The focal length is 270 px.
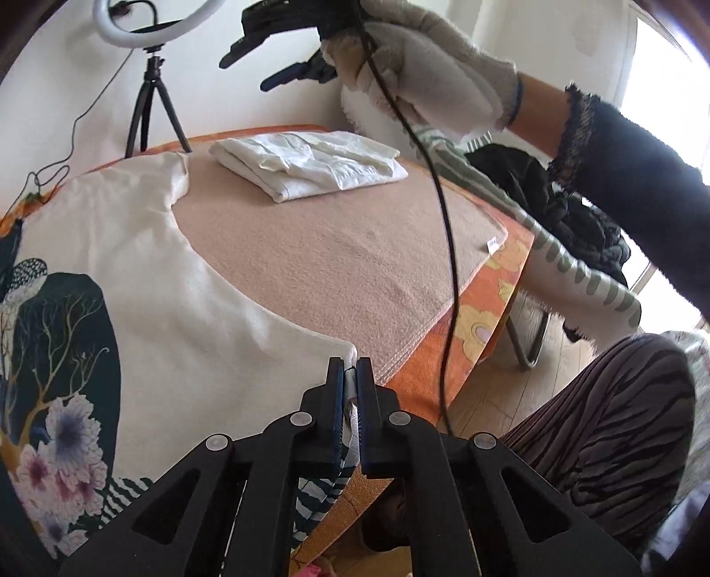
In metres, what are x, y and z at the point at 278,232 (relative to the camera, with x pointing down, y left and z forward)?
(-0.057, 0.065, 0.240)

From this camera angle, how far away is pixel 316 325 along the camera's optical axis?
0.177 meters

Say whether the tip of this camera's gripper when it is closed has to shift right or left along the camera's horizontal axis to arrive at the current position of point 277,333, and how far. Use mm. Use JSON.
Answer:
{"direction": "left", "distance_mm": 42}

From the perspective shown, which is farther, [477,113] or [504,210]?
[504,210]

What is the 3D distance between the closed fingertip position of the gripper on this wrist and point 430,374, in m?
0.070

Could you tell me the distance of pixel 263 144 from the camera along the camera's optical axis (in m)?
0.311

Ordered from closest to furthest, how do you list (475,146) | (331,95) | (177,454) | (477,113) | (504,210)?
(177,454) → (477,113) → (504,210) → (331,95) → (475,146)

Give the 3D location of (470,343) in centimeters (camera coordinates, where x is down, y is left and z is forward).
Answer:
(3.8, -9.5, 19.8)

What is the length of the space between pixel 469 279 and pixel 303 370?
0.630 ft

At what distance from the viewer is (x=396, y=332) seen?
7.40 inches

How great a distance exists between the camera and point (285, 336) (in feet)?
0.508

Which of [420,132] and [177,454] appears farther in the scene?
[420,132]

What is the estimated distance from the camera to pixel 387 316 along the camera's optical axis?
197 mm

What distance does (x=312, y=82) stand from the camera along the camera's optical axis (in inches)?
22.14

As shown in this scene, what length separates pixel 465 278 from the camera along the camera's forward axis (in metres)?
0.256

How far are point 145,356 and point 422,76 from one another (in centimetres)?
24.7

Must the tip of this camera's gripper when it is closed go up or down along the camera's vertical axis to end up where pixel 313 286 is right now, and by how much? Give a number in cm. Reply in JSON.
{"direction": "up", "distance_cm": 4.1}

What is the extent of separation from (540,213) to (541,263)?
14.5cm

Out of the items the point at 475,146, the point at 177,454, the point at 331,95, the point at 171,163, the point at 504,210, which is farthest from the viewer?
the point at 475,146

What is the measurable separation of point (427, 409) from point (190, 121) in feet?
2.108

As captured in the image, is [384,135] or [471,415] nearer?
[471,415]

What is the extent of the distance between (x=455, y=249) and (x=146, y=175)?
428 millimetres

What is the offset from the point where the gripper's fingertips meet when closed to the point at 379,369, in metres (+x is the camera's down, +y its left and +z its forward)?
(0.011, -0.018, 0.033)

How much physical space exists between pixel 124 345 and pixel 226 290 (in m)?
0.080

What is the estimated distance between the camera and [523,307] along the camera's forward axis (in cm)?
87.6

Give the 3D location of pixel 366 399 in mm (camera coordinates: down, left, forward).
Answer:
(35, -6, 87)

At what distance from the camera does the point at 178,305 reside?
14.7 centimetres
